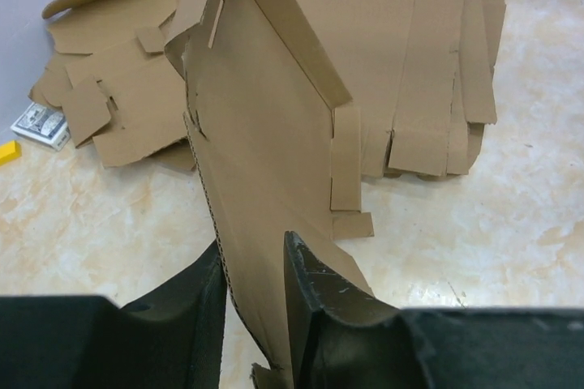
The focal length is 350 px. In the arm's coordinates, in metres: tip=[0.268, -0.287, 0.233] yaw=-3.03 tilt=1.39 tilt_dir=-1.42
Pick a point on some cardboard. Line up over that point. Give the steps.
Cardboard: at (265, 88)
Where the gripper would land: (301, 326)
Gap right in the image ≈ -0.005 m
Gap up in the image ≈ 0.150 m
Image right, in the arm's axes = (cos(yaw), sin(yaw)) = (cos(-3.03), sin(-3.03)) = (-0.994, -0.111)
Image up, in the arm's axes = (-sin(yaw), cos(yaw)) = (0.111, -0.994)
Move = gap right · image right + gap up · image up = -0.005 · (-0.994, -0.111) + 0.150 · (0.111, -0.994) = (0.022, -0.149) m
Goal = tip + move = (0.268, -0.287) + (0.022, -0.149) = (0.290, -0.436) m
Length of the move = √(0.022² + (-0.149)²) = 0.151 m
Lined up already (within 0.02 m)? 0.151 ≥ 0.02, so no
